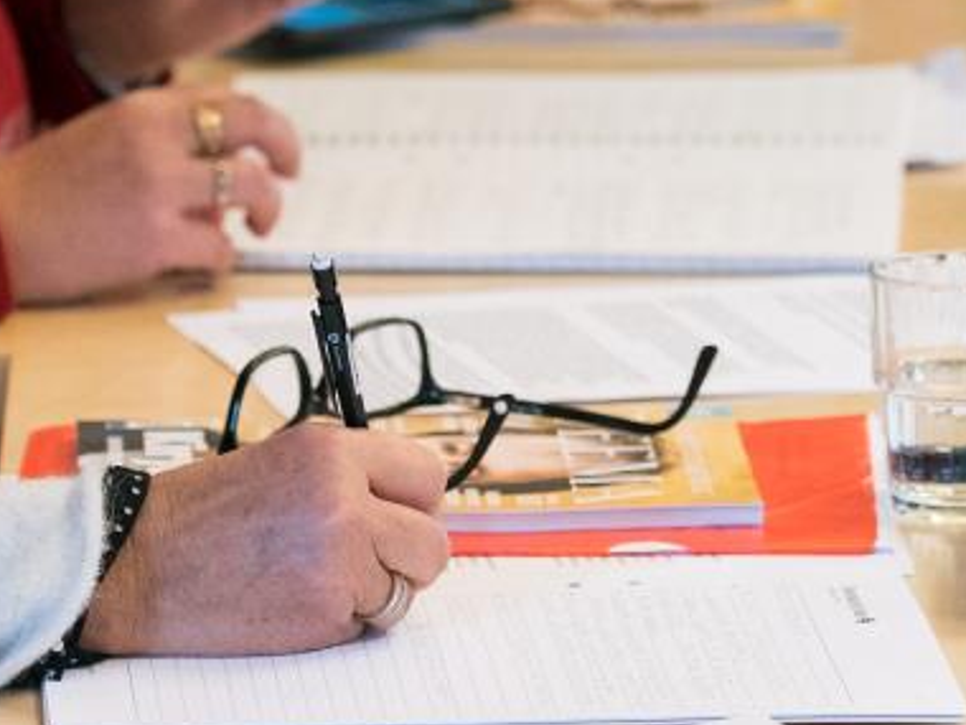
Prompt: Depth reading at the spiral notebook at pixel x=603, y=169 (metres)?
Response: 1.77

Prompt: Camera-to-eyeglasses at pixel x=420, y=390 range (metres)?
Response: 1.46

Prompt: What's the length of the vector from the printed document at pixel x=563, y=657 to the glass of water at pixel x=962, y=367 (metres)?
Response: 0.21

